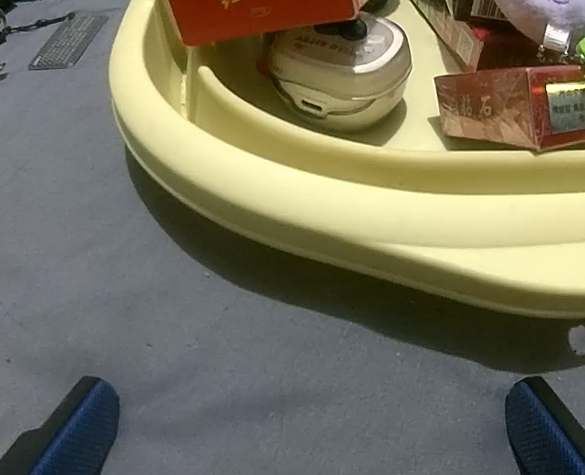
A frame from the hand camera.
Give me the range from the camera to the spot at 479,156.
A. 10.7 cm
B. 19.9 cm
A
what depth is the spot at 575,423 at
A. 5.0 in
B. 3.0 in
B
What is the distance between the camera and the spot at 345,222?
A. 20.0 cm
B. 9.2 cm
B
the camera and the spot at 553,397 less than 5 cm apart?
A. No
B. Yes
A
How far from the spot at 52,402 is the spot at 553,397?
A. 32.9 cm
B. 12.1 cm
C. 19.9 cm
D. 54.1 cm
B
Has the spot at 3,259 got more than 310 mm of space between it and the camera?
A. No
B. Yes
A
